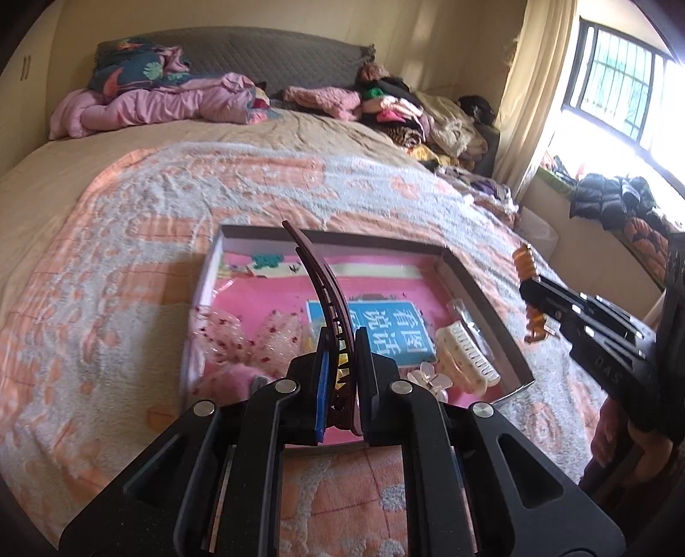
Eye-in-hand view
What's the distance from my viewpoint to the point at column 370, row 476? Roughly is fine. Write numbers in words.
Fourteen centimetres
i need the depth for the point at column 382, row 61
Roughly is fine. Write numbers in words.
One hundred sixty-seven centimetres
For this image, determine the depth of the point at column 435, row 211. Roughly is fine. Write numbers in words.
Fifty-seven centimetres
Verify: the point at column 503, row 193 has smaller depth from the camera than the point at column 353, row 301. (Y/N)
N
